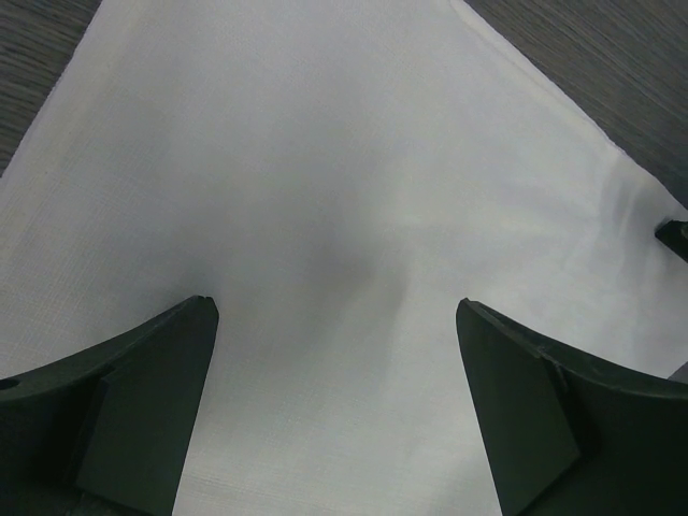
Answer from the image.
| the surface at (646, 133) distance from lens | 27cm |
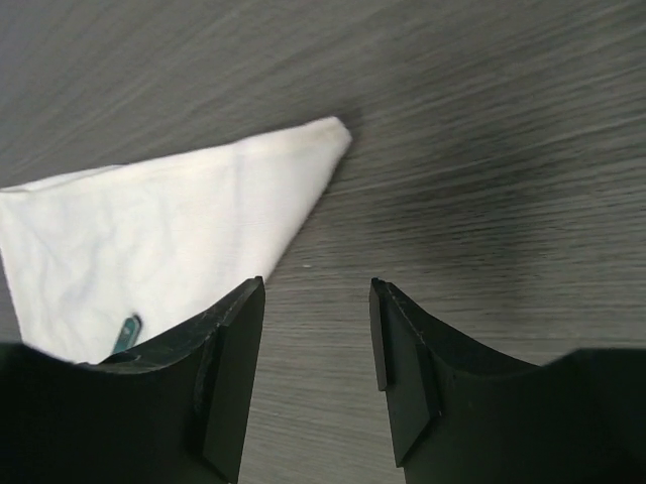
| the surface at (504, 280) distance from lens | 15cm |
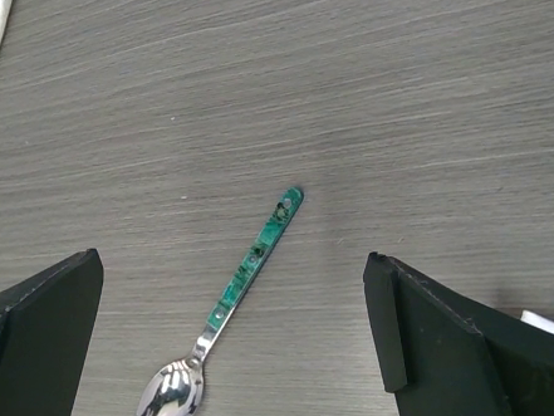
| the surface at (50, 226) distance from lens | 42cm |
